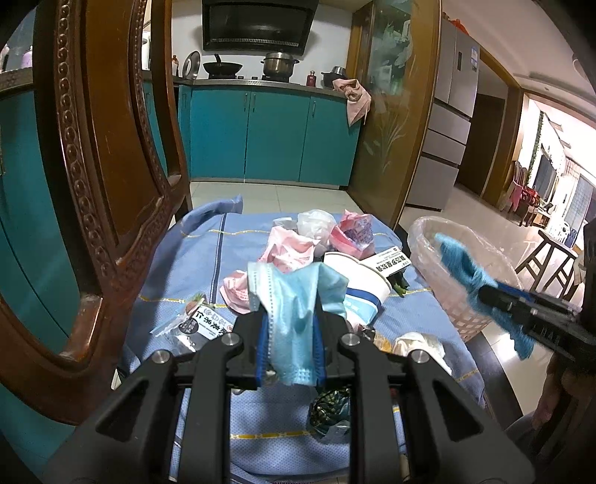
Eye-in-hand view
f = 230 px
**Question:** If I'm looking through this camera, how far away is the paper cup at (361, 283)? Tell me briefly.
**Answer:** It's 0.244 m away.

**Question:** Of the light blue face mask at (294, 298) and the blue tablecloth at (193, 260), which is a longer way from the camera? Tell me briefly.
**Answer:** The blue tablecloth, it's more distant.

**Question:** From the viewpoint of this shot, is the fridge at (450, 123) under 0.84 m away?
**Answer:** no

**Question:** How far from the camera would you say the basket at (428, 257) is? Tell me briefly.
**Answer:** 0.308 m or so.

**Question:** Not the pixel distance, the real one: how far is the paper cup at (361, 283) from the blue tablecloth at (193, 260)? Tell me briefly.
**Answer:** Estimated: 0.233 m.

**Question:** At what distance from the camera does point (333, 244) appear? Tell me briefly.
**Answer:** Roughly 0.321 m from the viewpoint.

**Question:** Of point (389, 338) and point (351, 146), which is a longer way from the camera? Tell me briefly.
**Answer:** The more distant is point (351, 146).

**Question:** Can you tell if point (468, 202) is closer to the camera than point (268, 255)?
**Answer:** no

